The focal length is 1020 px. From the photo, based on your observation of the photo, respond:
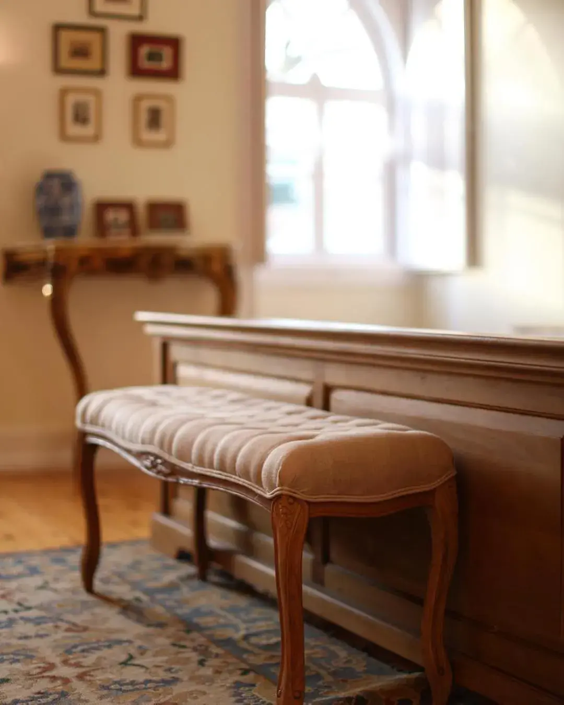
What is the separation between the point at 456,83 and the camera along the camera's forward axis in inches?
232

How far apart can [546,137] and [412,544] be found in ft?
12.3

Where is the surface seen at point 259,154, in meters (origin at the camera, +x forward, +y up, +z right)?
(5.76, 1.12, -0.13)

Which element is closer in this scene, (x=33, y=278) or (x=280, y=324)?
(x=280, y=324)

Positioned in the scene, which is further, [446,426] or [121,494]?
[121,494]

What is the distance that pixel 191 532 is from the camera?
325cm

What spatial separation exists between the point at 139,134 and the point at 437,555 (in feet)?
13.0

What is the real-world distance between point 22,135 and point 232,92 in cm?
119

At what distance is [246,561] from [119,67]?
11.0ft

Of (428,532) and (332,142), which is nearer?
(428,532)

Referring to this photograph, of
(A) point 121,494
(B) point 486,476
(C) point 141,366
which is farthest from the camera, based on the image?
(C) point 141,366

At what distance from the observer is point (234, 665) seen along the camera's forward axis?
7.67 feet

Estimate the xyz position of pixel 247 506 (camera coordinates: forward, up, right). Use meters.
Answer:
(2.99, -0.45, -0.10)

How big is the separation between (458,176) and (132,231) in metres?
1.92

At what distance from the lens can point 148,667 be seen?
7.62ft

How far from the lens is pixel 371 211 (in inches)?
251

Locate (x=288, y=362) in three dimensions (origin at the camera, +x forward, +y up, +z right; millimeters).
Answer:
(2760, -26, 16)

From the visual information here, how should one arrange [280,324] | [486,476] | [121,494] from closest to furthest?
[486,476] → [280,324] → [121,494]

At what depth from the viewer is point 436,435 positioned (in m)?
2.14

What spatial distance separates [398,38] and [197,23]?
4.42 ft

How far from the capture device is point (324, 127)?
621 centimetres

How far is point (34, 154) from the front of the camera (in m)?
5.27

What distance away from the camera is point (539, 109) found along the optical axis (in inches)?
216
